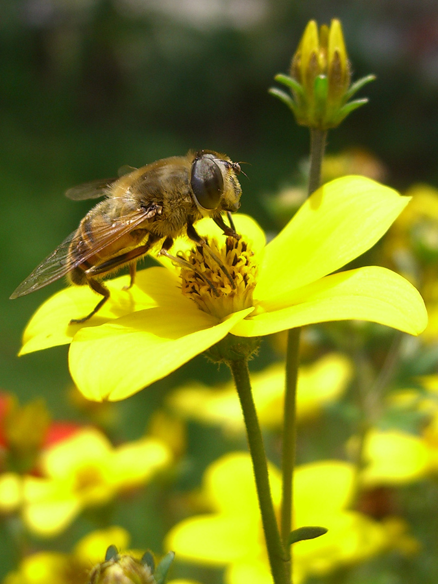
(1) Which is nearer to us in this shot, the yellow petal at 344,303 or the spot at 395,420?
Solution: yellow petal at 344,303
(2) From where this photo was taken, how far away is the insect on flower at 141,220 (inches)? Just the number.
Solution: 3.2
(3) How far away from the viewer does the spot at 222,303 sit (inches)? Just the number.
Solution: 3.1
(4) what is distance of the spot at 272,263 to the camera
[inches] Just the number.
Solution: 3.2
(5) Give the depth of the spot at 348,211 relative to the camera. [inches] Just the number.
Solution: 3.0
(6) The insect on flower at 141,220 is how far from the yellow petal at 344,303 (inches)? Just the number.
Solution: 0.7
